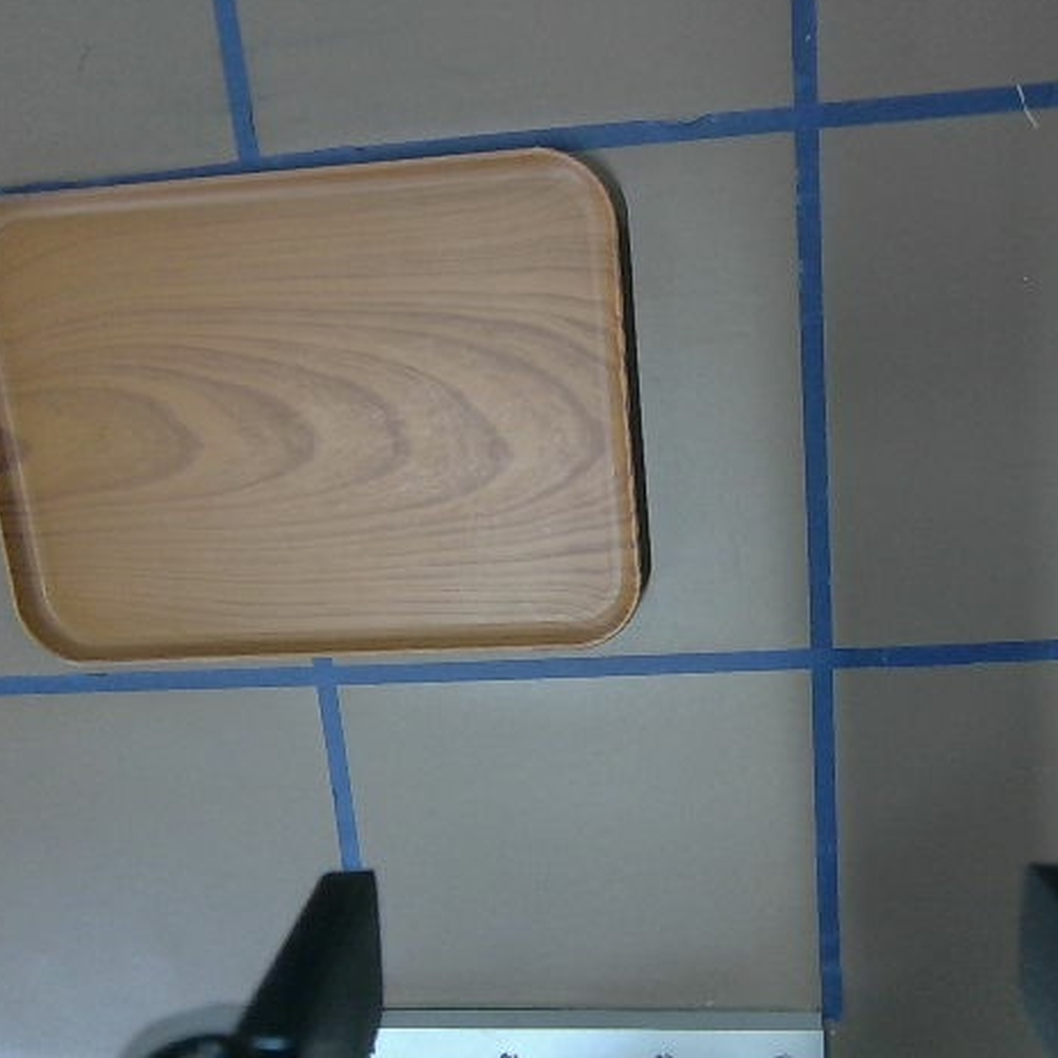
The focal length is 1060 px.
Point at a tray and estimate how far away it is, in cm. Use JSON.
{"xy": [303, 410], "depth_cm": 48.3}
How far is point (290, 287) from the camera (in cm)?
47.1
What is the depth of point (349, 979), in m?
0.131
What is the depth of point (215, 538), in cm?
50.4
